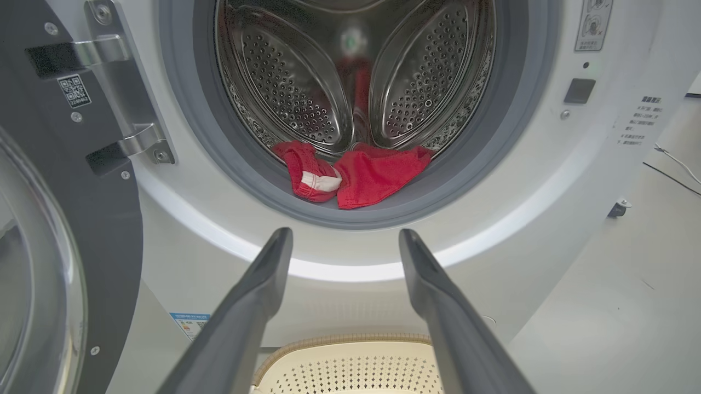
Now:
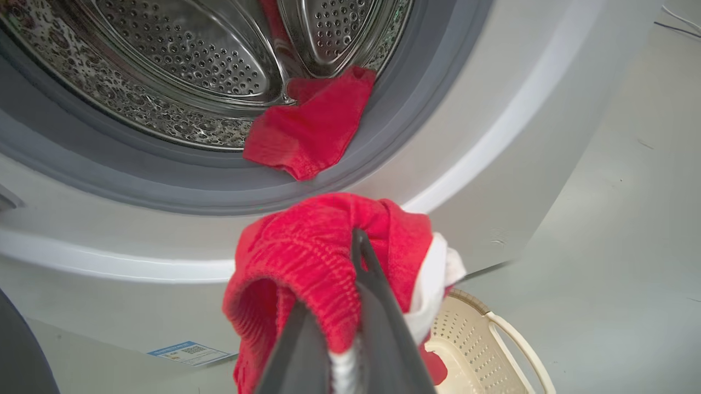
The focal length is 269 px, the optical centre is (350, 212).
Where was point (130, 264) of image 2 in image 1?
[214, 234]
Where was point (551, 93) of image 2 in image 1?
[558, 198]
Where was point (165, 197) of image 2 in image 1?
[267, 192]
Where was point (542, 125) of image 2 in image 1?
[549, 220]
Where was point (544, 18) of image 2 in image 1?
[558, 148]
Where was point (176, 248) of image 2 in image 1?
[252, 233]
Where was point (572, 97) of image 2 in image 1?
[573, 205]
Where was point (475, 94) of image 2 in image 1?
[503, 184]
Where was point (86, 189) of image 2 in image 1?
[221, 170]
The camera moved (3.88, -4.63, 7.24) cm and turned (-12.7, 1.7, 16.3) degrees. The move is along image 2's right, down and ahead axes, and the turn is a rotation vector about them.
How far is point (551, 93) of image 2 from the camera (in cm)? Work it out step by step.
Match in image 1: (558, 198)
Lens distortion: too large to triangulate
Depth ≈ 20.7 cm
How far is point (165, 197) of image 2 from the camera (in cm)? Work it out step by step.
Match in image 1: (267, 192)
Lens distortion: small
Corrected for the turn = (267, 192) rotated by (12.7, -1.7, -16.3) degrees = (244, 157)
Parallax in x = 244 − 165 = 79 px
Pixels from centre = 244 − 350 = -106 px
Depth = (focal length × move right − pixels from centre × move ahead) / parallax = (269 × 3.88 − (-106) × 7.24) / 79 = (1043.72 − (-767.44)) / 79 = 1811.16 / 79 = 22.9 cm
